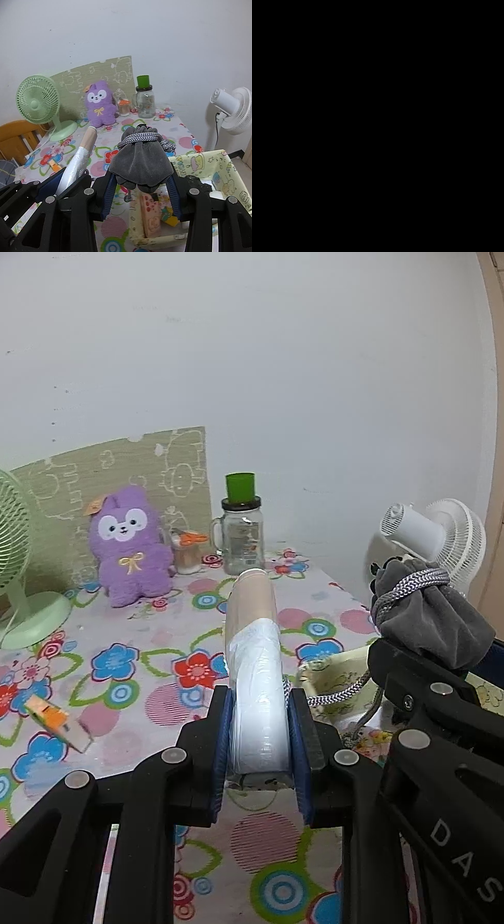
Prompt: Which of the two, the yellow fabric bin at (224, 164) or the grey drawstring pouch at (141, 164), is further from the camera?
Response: the yellow fabric bin

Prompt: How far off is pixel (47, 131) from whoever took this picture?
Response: about 0.696 m

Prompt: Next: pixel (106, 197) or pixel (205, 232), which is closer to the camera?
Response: pixel (205, 232)

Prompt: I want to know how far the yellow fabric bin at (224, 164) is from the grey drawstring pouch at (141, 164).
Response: about 0.219 m

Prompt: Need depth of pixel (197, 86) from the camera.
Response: about 0.665 m

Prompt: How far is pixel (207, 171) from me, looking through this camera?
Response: about 0.242 m

